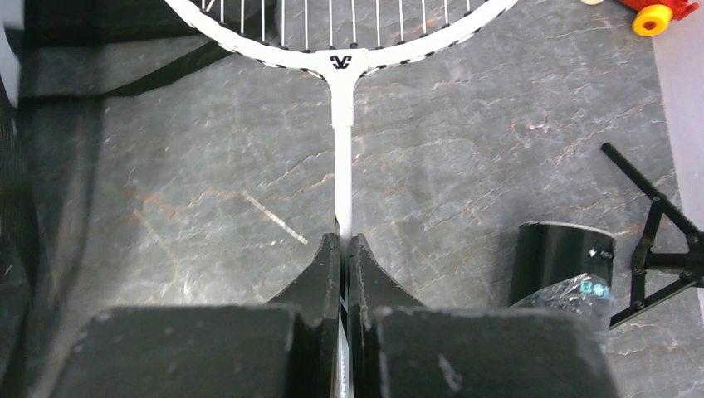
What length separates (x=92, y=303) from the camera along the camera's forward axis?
278mm

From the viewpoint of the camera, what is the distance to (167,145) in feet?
0.999

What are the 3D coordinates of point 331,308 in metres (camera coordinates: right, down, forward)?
(-0.004, 0.023, 0.076)

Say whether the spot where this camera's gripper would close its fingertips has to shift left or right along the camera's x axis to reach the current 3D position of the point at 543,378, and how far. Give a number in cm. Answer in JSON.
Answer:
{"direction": "right", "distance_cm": 1.8}

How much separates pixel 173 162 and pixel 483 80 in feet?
0.951

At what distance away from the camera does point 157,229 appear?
292 millimetres

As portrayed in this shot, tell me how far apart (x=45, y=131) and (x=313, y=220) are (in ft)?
0.779

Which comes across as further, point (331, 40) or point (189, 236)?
point (331, 40)

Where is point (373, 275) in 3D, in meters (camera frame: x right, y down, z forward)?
(0.006, 0.020, 0.097)

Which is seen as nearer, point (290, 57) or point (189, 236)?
point (290, 57)

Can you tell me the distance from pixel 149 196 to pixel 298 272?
0.139 m

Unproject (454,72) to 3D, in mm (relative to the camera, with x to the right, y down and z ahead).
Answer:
(98, -121, 338)

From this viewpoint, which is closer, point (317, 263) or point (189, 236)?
point (317, 263)

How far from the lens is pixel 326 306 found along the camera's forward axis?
0.252 feet

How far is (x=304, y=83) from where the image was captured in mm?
324

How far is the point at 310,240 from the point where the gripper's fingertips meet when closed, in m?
0.154

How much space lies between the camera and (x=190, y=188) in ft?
0.982

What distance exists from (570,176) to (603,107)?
0.267ft

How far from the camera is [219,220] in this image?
11.67 inches

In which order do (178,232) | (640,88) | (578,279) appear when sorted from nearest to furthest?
1. (578,279)
2. (178,232)
3. (640,88)

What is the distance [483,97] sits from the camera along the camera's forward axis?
0.335 metres

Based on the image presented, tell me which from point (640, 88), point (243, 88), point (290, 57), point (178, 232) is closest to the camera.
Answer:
point (290, 57)

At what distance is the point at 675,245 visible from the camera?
0.323 metres

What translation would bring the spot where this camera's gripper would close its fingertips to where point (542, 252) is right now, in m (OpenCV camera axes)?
(0.140, 0.021, 0.108)

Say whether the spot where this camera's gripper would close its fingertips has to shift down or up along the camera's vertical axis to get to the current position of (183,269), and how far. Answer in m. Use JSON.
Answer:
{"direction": "down", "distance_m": 0.039}

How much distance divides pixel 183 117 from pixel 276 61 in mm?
214

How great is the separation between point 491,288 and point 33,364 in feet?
1.186
